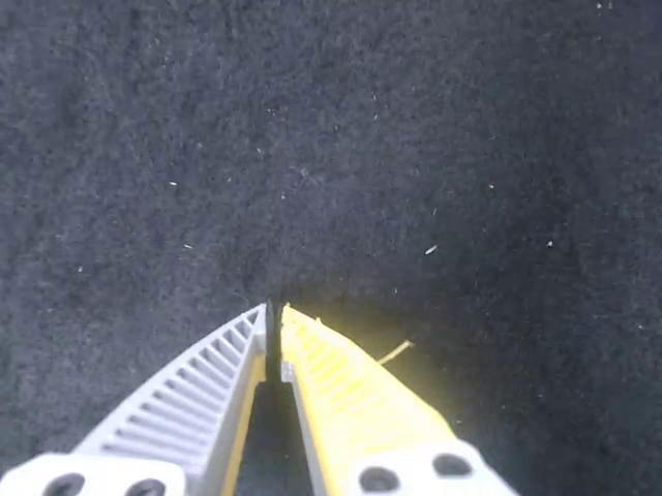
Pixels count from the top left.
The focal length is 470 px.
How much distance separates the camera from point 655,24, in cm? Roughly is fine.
The depth is 15 centimetres.

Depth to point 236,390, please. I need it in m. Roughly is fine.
0.09 metres.

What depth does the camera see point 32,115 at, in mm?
Point 32,115 sits about 136 millimetres away.

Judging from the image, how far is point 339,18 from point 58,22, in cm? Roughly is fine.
About 8 centimetres.

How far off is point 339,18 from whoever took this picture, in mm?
The camera is 142 millimetres from point 339,18.

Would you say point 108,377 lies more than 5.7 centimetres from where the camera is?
yes

